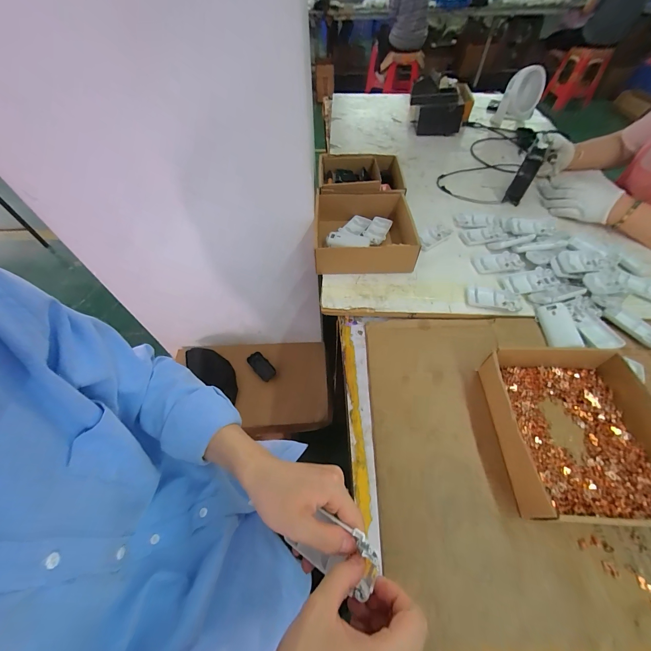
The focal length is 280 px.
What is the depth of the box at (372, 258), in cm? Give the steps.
Edge pixels: (314, 245), (420, 244)
Real span ≈ 23.6 cm
Span in pixels = sqrt((420 - 314)^2 + (245 - 244)^2) = 106 px
Depth = focal length * real span / span in pixels = 280 * 23.6 / 106 = 62.3 cm
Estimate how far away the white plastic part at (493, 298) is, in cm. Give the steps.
Edge pixels: (464, 295), (522, 304)
Real span ≈ 11.2 cm
Span in pixels = sqrt((522 - 464)^2 + (304 - 295)^2) = 59 px
Depth = focal length * real span / span in pixels = 280 * 11.2 / 59 = 53.2 cm
